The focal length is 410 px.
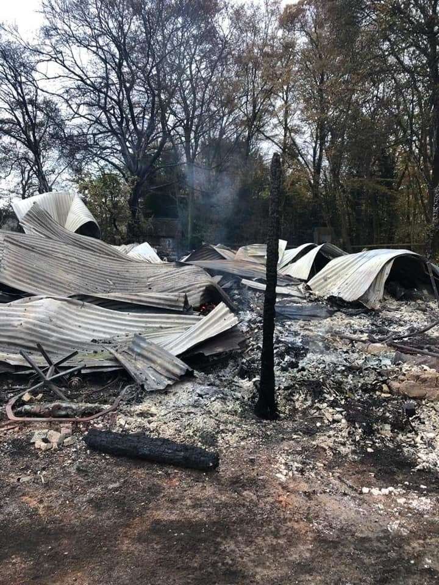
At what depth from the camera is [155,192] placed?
774 inches

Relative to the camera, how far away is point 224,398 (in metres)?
3.46

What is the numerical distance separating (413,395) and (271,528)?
1.94 meters

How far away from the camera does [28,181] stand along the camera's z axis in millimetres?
22203

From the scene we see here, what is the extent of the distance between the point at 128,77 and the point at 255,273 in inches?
467

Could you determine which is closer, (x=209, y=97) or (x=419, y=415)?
(x=419, y=415)

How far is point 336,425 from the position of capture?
308 cm

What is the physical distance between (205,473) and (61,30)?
17399 millimetres

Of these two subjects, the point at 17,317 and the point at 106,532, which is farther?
the point at 17,317

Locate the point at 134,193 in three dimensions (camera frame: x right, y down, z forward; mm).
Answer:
(-3335, -3885, 16172)

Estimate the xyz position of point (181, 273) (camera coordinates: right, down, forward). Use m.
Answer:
(-0.58, -0.29, 6.28)

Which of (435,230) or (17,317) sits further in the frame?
(435,230)

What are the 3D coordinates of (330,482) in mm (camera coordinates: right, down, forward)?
(656, 1122, 2430)

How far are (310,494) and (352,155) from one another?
12990 millimetres

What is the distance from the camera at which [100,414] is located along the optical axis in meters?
3.12

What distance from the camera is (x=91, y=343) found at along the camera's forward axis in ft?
13.4

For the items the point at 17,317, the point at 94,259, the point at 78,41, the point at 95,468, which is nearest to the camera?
the point at 95,468

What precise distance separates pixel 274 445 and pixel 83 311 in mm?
2663

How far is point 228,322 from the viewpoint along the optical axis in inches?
171

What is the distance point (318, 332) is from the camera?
5246mm

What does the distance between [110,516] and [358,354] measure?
125 inches

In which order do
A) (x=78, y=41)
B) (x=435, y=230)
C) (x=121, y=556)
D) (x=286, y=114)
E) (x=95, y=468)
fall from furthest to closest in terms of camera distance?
(x=286, y=114), (x=78, y=41), (x=435, y=230), (x=95, y=468), (x=121, y=556)

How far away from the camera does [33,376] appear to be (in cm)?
369
